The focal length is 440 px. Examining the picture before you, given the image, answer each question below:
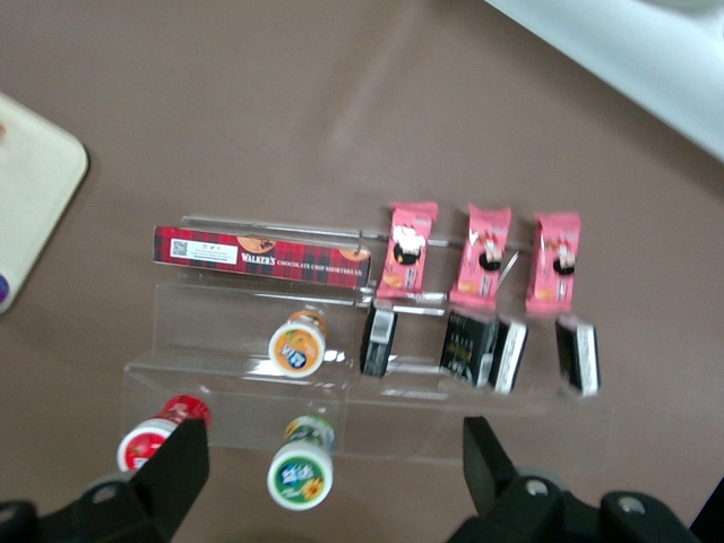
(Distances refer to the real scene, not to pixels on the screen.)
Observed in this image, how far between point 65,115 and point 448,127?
50.7cm

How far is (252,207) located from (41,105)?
305mm

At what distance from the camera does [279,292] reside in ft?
1.87

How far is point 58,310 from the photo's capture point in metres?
0.58

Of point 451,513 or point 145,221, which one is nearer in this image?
point 145,221

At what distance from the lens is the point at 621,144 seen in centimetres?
59.4

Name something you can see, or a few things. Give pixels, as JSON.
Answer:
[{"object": "acrylic snack shelf", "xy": [371, 382]}]

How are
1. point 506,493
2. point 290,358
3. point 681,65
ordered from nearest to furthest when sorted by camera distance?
point 506,493
point 290,358
point 681,65

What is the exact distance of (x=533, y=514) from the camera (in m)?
0.09

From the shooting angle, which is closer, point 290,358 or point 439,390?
point 290,358

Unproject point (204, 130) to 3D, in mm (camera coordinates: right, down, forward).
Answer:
(-216, -188, 575)

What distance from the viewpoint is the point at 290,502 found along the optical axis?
1.221ft

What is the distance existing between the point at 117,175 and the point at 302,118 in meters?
0.26

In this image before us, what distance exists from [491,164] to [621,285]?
25.1cm

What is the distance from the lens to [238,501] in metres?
0.61

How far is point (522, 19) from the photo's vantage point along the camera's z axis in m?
0.57

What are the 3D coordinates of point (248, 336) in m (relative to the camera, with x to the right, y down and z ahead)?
(-0.157, 0.085, 0.577)

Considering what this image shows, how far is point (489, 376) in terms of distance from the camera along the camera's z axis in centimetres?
47.1
